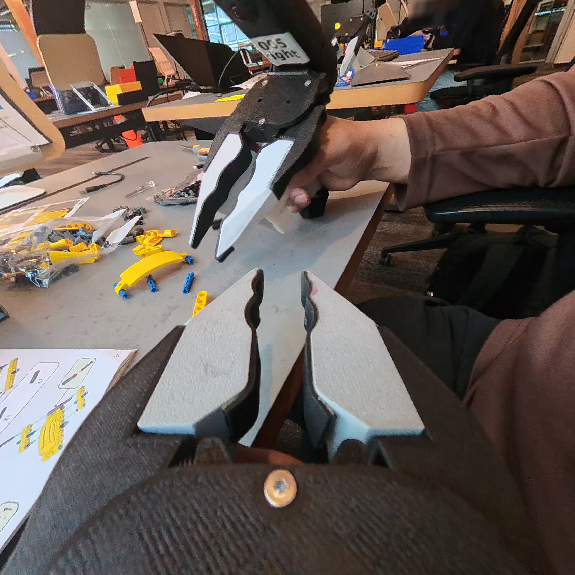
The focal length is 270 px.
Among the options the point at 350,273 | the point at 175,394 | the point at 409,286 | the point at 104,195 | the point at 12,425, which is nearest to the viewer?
the point at 175,394

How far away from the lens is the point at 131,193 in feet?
1.476

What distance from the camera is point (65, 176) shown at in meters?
0.617

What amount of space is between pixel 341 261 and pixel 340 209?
10.9 cm

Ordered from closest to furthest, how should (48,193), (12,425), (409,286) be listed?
(12,425) < (48,193) < (409,286)

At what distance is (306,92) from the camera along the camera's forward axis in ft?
0.689

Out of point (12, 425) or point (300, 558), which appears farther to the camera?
point (12, 425)

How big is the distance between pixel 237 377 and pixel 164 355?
25mm

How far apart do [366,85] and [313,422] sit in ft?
2.263

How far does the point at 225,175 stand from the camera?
0.229 meters

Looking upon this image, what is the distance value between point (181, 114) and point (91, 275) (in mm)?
675

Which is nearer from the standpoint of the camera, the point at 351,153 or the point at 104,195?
the point at 351,153

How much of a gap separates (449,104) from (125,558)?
206.5 cm

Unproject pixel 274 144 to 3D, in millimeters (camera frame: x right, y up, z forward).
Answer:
(-10, 108, 212)

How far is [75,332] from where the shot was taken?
8.04 inches

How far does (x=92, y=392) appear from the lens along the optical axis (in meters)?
0.157

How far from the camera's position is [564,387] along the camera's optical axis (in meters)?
0.136

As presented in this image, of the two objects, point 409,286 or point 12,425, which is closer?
point 12,425

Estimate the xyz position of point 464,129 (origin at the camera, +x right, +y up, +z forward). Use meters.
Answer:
(0.172, 0.152, 0.273)

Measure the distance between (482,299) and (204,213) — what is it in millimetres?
722

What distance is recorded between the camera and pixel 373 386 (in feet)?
0.238

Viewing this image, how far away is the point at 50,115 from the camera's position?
1785mm

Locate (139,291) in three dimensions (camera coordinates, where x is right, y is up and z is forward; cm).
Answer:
(-13.0, -0.4, 23.8)
